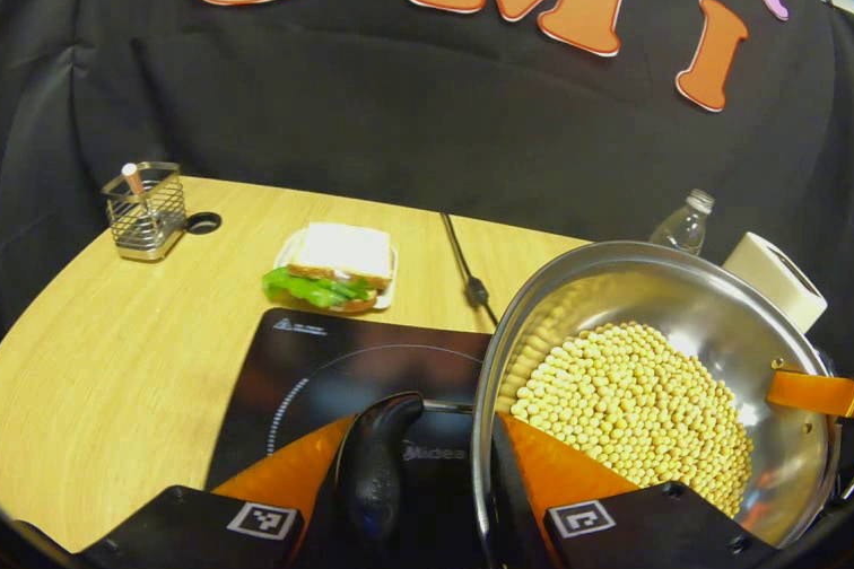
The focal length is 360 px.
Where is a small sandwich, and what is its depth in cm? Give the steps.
Position in the image: (334, 276)
Edges: (291, 259), (392, 276)
Size in pixels = √((392 − 291)² + (276 − 259)²) = 102 px
Physical size ≈ 11.1 cm
Depth = focal length × physical size ÷ size in pixels = 360 × 11.1 ÷ 102 = 39.2 cm
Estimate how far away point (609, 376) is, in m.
0.196
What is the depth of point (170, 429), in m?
0.205
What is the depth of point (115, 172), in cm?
51.2
